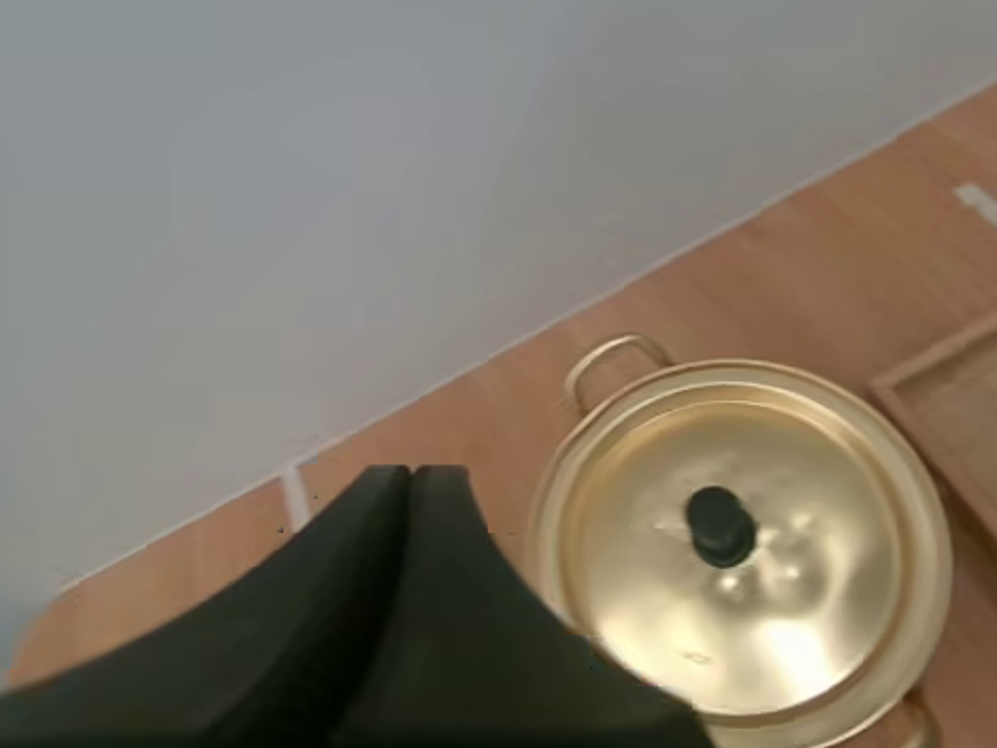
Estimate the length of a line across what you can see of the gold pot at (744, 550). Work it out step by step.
Real size ≈ 16.6 cm
Edge pixels: (534, 515), (943, 617)
Apparent size = sqrt((943 - 534)^2 + (617 - 515)^2) = 422 px
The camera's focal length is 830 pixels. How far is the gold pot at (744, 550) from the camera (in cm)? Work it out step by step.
Depth = focal length * real size / apparent size = 830 * 16.6 / 422 = 32.6 cm
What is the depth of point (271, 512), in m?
0.527
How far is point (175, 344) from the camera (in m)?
0.439
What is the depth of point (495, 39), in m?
0.383
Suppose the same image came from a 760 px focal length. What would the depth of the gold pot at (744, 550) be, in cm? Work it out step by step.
Depth = focal length * real size / apparent size = 760 * 16.6 / 422 = 29.9 cm
